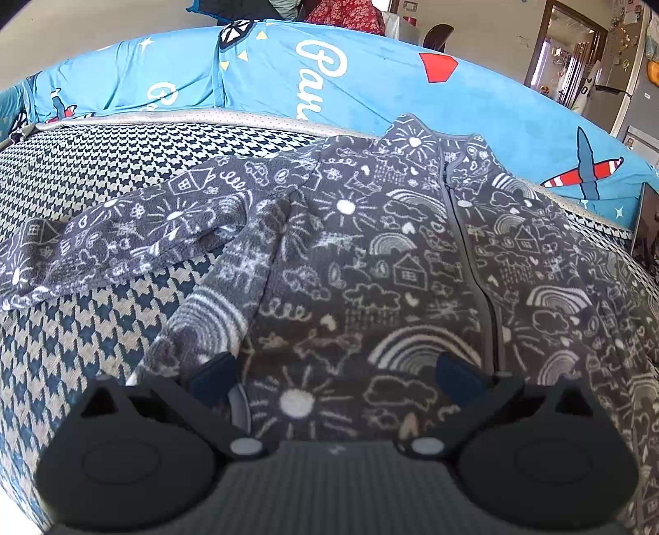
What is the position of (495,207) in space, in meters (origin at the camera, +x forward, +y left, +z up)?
(0.315, -0.184, 0.089)

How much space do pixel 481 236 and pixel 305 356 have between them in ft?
0.678

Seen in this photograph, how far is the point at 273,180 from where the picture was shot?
0.267 m

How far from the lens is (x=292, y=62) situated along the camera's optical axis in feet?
1.222

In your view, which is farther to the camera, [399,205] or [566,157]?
[566,157]

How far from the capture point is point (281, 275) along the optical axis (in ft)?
0.624

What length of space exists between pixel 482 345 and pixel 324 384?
0.101 m

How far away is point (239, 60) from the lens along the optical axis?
0.375 metres

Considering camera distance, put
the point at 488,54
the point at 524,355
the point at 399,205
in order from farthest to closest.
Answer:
the point at 488,54
the point at 399,205
the point at 524,355

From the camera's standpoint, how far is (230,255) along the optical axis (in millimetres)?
177

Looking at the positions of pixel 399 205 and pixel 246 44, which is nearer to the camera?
pixel 399 205

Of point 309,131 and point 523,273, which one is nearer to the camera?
point 523,273

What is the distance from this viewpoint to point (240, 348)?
16.1 cm

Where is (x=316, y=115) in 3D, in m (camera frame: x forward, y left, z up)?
(0.414, 0.031, 0.255)

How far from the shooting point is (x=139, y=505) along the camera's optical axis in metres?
0.035

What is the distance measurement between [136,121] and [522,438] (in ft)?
2.054

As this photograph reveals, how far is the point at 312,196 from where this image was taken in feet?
0.840

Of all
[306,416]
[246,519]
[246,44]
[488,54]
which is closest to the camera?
[246,519]

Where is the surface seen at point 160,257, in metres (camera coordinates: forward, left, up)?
(0.195, 0.127, 0.019)

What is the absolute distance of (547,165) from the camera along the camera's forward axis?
1.260ft

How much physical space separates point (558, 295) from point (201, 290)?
0.280 metres

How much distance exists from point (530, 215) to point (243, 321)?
0.320m

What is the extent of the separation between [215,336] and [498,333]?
0.570ft
